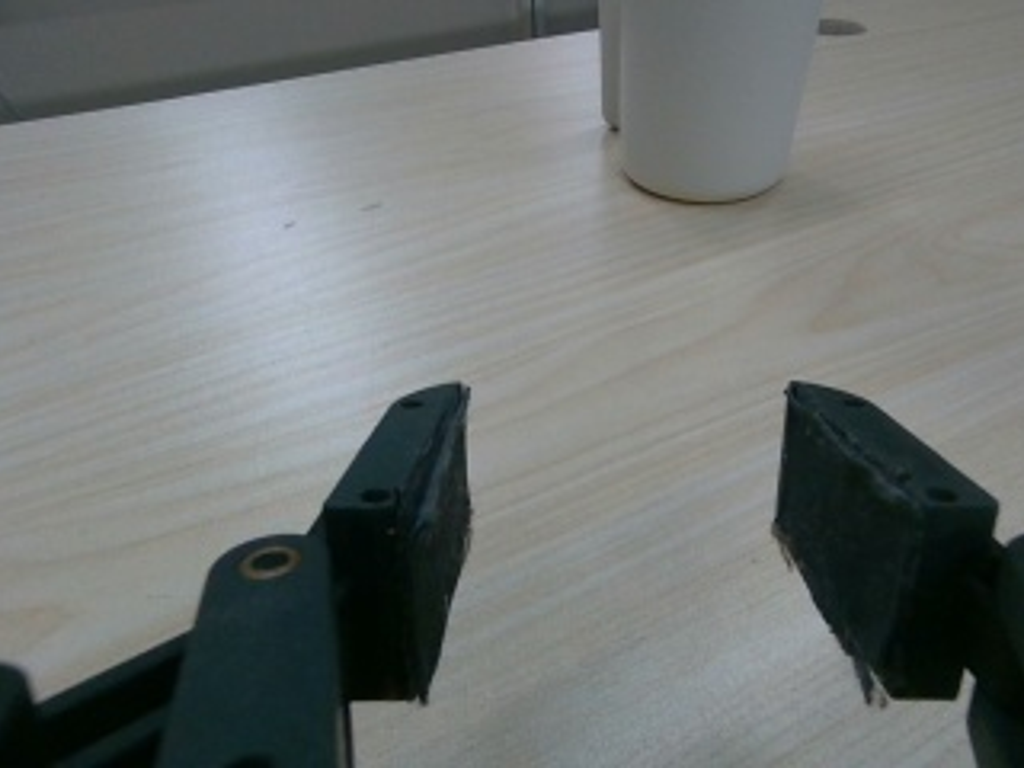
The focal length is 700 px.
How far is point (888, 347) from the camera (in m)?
0.21
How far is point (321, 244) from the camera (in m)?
0.26
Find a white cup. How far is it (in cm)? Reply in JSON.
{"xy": [718, 56], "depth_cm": 23.5}
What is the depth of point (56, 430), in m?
0.18
